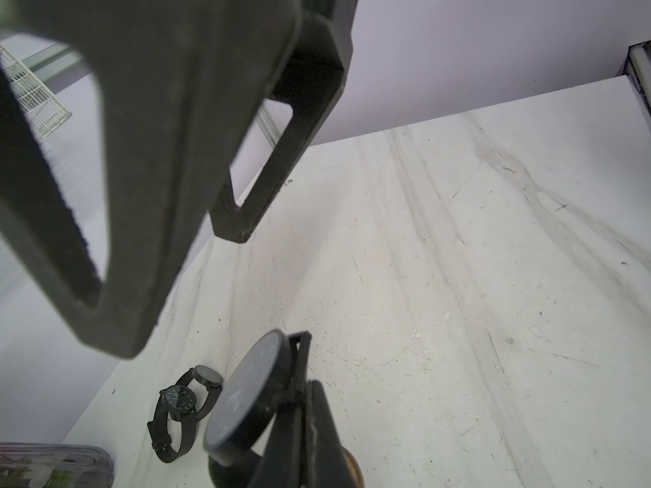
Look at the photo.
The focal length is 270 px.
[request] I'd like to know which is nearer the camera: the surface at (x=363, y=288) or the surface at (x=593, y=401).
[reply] surface at (x=593, y=401)
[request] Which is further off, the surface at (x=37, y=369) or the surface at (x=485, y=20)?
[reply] surface at (x=485, y=20)
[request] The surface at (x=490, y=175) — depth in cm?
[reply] 40.4
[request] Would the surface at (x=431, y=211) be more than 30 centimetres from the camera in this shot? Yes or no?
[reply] Yes.
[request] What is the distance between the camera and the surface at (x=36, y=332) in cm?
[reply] 40.6
